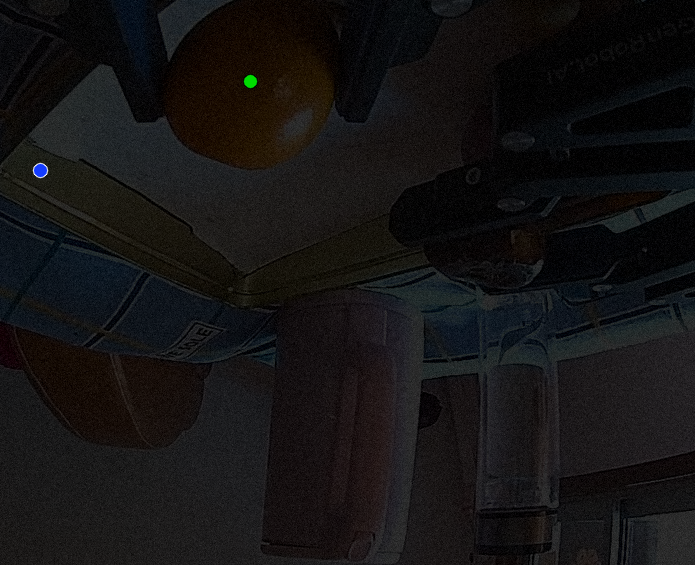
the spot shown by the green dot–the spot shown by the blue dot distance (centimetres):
22
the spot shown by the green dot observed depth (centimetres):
10
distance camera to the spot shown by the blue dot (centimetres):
26
